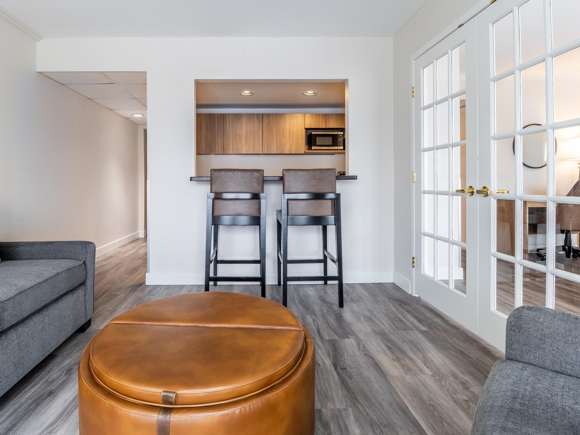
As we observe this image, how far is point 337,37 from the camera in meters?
3.41

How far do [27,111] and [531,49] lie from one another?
3830 millimetres

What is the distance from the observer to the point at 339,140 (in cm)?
544

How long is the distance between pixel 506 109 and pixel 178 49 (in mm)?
2815

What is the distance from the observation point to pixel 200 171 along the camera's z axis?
5.72 m

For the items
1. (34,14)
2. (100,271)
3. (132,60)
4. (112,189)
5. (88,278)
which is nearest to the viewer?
(88,278)

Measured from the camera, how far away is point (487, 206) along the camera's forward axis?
2143 millimetres

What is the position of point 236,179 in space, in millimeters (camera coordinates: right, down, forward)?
(-428, -304, 2779)

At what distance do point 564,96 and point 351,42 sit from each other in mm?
2221

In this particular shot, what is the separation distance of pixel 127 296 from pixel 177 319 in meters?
2.03

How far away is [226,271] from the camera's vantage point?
3.41 metres

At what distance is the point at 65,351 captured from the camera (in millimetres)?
1957

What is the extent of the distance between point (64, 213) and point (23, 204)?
0.71 m

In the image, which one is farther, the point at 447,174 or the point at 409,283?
the point at 409,283

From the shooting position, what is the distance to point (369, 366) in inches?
71.6

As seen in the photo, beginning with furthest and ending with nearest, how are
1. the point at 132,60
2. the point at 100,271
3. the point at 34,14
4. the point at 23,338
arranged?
1. the point at 100,271
2. the point at 132,60
3. the point at 34,14
4. the point at 23,338

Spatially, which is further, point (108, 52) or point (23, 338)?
point (108, 52)

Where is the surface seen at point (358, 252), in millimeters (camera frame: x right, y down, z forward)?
(676, 345, 3512)

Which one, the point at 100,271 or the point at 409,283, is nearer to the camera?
the point at 409,283

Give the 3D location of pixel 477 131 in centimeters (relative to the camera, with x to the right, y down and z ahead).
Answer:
(115, -53, 221)

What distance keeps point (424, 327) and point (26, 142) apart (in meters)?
3.65

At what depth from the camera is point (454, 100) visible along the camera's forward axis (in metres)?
2.47

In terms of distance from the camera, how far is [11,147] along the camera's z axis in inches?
113
